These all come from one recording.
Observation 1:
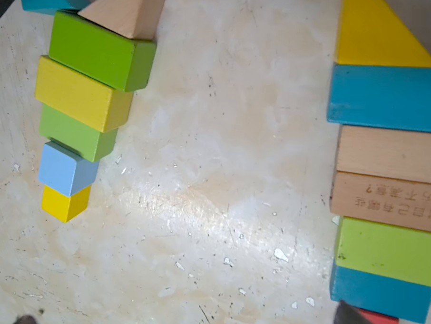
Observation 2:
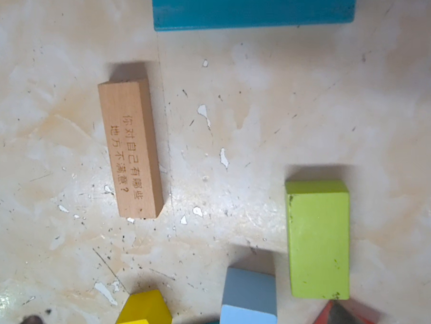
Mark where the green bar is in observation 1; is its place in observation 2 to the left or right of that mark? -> right
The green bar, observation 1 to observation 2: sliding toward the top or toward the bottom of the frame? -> toward the bottom
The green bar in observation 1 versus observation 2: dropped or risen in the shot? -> risen
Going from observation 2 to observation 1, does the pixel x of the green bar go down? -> yes
